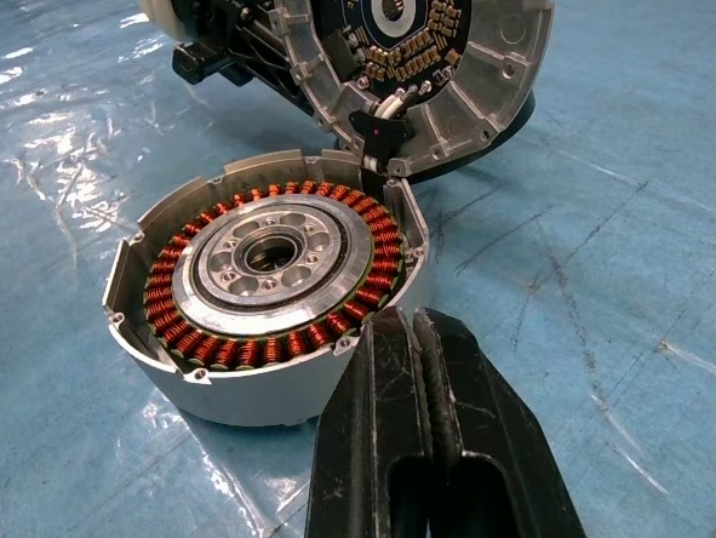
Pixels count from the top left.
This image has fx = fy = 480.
Estimate the camera's range to the point at x=345, y=285. Report lengths in cm. Format: JSON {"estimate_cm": 12.8}
ok so the point at x=188, y=32 and the point at x=24, y=72, which one is further away from the camera in this shot
Format: JSON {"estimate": "point at x=24, y=72"}
Which object, the point at x=499, y=98 or the point at x=525, y=433, has more distance to the camera? Format: JSON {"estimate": "point at x=499, y=98"}
If you measured straight from the point at x=608, y=515 to the point at x=525, y=433 with a ruler, what would you get (cm)? Format: JSON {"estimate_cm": 6.3}
